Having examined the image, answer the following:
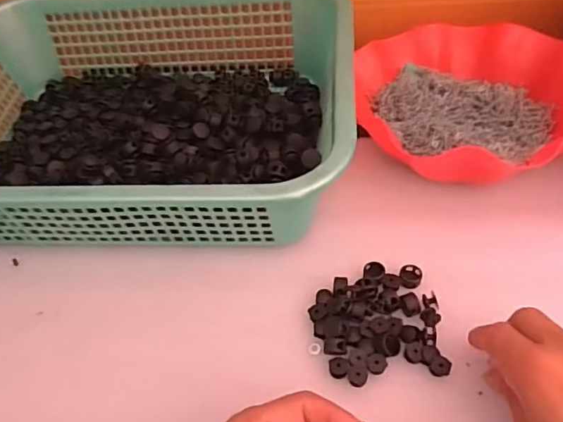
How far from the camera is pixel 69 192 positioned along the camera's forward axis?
372 mm

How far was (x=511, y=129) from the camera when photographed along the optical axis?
480 mm

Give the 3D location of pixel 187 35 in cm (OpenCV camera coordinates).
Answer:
(-10.4, -19.3, 58.6)

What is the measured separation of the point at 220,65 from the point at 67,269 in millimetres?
286

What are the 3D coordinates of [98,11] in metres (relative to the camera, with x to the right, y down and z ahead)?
(-0.199, -0.217, 0.579)

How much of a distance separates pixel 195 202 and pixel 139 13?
0.983ft

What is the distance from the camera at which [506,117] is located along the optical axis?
491 mm

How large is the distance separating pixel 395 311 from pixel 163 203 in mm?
189

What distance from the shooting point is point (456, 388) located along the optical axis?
35.9 cm

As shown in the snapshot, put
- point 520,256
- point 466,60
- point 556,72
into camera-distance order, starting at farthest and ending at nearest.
point 466,60
point 556,72
point 520,256

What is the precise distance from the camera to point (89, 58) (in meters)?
0.614

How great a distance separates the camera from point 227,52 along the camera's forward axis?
58.9cm

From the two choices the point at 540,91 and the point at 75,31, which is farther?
the point at 75,31

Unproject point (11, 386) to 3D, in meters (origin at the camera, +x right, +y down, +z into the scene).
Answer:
(-0.201, 0.131, 0.392)

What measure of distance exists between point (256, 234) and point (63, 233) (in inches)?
6.50

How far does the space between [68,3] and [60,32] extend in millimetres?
35

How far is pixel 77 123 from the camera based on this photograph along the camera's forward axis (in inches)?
21.78

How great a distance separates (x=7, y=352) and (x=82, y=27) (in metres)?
0.366

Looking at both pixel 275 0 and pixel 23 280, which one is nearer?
pixel 23 280

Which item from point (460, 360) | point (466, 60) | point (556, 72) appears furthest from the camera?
point (466, 60)

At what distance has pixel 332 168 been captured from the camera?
0.357m

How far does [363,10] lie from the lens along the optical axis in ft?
1.886

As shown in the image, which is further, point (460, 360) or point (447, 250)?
point (447, 250)
